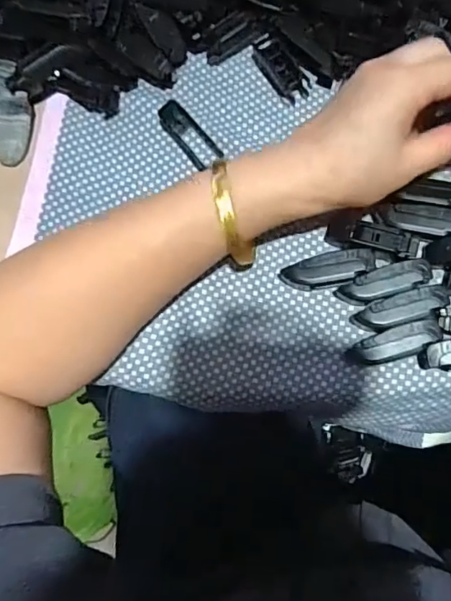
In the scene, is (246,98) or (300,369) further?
(246,98)

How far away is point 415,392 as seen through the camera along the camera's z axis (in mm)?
280

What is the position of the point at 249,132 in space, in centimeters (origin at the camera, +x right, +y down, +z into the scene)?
(1.8, -11.0, 33.7)

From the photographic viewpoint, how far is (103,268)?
29.1 cm

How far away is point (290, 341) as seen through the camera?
29.9 centimetres

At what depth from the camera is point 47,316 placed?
283mm

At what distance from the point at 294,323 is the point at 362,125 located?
119 mm

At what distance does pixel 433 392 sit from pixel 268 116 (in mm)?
206

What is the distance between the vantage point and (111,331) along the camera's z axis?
0.296 meters

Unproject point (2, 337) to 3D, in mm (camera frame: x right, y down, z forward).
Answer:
(-107, 19, 277)

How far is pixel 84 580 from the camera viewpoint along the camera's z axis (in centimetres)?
24.5

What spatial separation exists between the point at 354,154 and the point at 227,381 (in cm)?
14.7

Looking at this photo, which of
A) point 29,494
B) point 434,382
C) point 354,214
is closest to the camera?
point 29,494

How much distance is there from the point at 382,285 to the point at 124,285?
0.474ft

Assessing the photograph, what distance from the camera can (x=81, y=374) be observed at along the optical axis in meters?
0.293

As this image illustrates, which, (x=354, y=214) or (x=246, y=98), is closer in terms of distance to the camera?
(x=354, y=214)

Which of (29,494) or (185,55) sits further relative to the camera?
(185,55)

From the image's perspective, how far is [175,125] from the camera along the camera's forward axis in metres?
0.344

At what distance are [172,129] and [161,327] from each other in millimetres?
131

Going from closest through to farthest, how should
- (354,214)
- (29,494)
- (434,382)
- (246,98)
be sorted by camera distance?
(29,494)
(434,382)
(354,214)
(246,98)

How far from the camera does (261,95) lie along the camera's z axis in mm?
343

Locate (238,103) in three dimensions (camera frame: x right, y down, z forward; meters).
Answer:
(0.011, -0.131, 0.345)
